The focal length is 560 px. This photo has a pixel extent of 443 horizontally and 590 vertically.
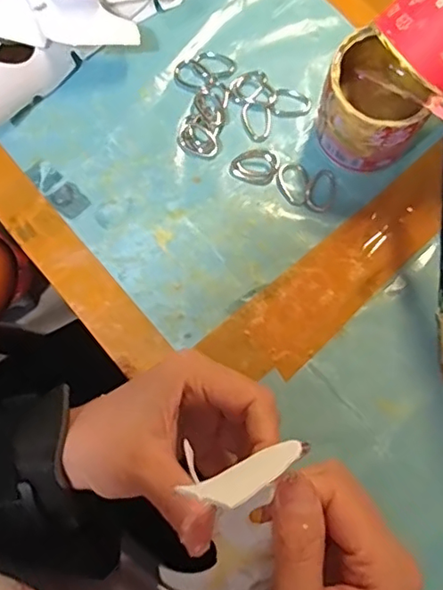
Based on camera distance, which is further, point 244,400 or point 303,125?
point 303,125

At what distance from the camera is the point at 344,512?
0.776 ft

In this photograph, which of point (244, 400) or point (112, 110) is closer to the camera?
point (244, 400)

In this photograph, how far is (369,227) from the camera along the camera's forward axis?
0.364 meters

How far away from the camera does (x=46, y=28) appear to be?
0.358 m

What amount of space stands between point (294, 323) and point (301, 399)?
0.154 feet

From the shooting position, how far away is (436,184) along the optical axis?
36.7 centimetres

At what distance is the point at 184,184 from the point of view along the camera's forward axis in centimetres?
37.6

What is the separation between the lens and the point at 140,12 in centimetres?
38.9

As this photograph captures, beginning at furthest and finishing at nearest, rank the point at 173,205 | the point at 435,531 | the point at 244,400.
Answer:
the point at 173,205, the point at 435,531, the point at 244,400

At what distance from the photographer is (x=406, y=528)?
0.333 meters

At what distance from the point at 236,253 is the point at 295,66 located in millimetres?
142

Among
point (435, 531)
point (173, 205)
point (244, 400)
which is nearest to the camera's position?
point (244, 400)

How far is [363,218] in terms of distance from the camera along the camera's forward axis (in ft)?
1.198

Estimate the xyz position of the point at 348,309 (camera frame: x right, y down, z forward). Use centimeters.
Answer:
(8.1, 0.9, 36.0)

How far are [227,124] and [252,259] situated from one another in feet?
0.321

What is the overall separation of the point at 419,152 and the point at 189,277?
177mm

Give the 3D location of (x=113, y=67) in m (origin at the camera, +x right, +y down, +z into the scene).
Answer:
(-0.077, -0.163, 0.394)

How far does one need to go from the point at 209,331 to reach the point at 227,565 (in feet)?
0.478

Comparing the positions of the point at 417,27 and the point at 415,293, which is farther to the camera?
the point at 415,293

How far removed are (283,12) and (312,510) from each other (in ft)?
1.092

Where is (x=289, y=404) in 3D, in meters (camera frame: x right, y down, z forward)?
(0.042, 0.066, 0.352)

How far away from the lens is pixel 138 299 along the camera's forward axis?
36.7 cm
